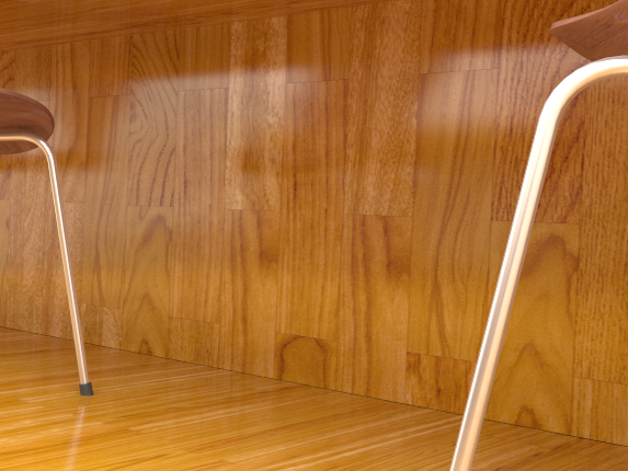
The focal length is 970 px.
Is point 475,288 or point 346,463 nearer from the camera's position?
point 346,463

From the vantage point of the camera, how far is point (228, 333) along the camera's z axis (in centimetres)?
155

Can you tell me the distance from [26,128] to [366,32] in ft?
1.63

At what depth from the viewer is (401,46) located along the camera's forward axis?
1.36m

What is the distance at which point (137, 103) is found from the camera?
1.69m

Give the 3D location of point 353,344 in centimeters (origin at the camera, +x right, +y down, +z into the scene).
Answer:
(6, 16, 140)

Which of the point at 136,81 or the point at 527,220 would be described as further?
the point at 136,81

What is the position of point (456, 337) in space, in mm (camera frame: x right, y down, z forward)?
(187, 135, 1303)

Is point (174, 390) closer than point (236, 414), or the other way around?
point (236, 414)

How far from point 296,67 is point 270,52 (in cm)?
6

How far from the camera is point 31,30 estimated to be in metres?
1.67

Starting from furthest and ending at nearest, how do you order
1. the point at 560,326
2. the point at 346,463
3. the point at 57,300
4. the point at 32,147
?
the point at 57,300 → the point at 32,147 → the point at 560,326 → the point at 346,463

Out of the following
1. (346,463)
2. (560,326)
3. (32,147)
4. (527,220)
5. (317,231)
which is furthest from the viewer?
(317,231)

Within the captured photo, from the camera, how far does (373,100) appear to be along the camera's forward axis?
1384 mm

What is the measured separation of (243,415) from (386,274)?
0.30m

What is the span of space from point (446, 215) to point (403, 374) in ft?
0.75

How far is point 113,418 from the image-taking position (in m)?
1.16

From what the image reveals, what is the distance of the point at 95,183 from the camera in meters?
1.75

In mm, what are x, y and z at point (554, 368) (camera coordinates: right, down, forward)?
(294, 163, 1222)

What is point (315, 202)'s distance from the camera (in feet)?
4.74

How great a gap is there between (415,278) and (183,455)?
0.46 meters

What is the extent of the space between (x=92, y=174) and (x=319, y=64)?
0.54m

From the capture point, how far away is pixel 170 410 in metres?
1.23
